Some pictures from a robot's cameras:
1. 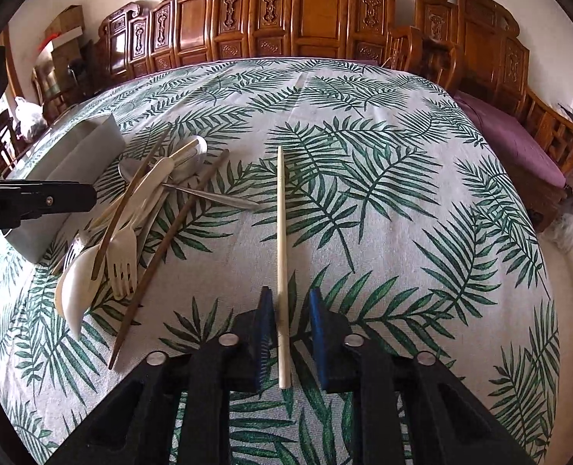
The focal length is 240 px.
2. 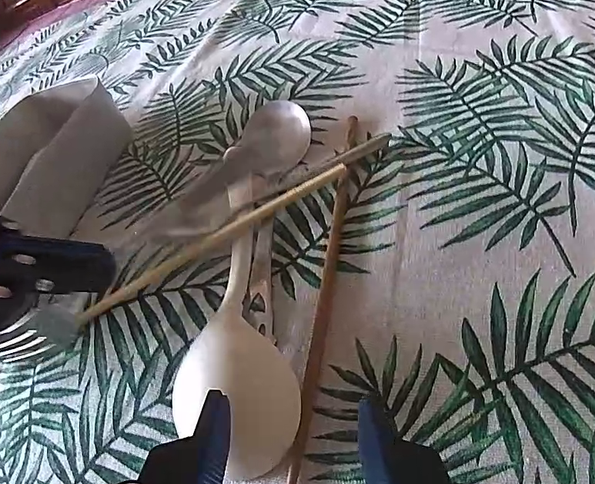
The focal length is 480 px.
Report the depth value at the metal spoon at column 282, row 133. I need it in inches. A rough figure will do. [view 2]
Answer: about 11 inches
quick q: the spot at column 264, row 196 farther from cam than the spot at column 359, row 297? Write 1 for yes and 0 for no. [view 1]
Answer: 1
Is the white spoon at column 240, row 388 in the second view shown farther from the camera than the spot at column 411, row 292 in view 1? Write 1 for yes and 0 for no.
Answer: 1
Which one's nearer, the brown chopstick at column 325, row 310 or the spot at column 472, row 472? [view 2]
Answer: the spot at column 472, row 472
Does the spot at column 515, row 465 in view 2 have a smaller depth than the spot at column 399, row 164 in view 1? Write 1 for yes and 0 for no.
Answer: 1
